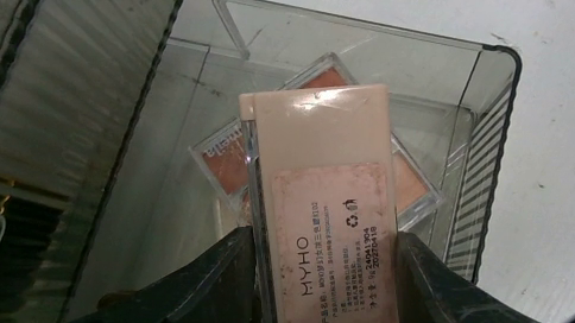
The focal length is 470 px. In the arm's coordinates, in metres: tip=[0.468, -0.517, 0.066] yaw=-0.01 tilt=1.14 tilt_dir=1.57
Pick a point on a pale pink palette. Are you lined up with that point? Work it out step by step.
Pale pink palette: pixel (324, 138)
Where the gripper would land, going straight down: (325, 242)
Offset right in the image ~ 0.001 m
Offset up in the image ~ 0.028 m
Image right, in the arm's axes = (cos(yaw), sin(yaw)) = (cos(-0.01), sin(-0.01)) = (1.000, -0.010)
Image up, in the arm's axes = (-sin(yaw), cos(yaw)) = (0.010, 1.000)
Move = offset right * image right + offset up * image up = 0.001 * (1.000, -0.010) + 0.028 * (0.010, 1.000) = (0.001, 0.028) m
Target = tip + move = (0.468, -0.517) + (0.001, 0.028) = (0.469, -0.489) m
Length of the move = sqrt(0.001**2 + 0.028**2) = 0.028 m
Lined up (within 0.02 m)? 0.028 >= 0.02, so no
